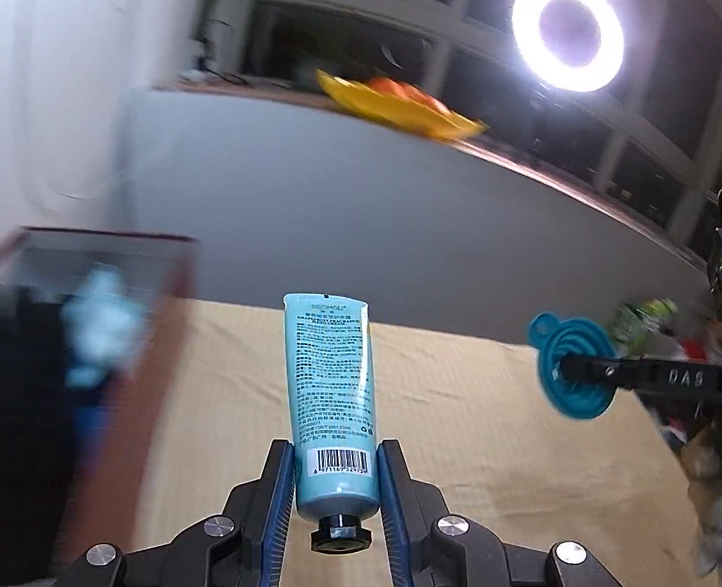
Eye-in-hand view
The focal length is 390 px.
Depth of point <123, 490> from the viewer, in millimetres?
About 162 mm.
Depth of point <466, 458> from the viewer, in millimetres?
About 313 mm.
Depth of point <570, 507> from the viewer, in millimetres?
About 289 mm.
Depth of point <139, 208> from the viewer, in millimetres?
About 589 mm.
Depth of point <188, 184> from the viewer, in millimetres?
About 589 mm.
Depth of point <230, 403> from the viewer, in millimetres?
About 299 mm.
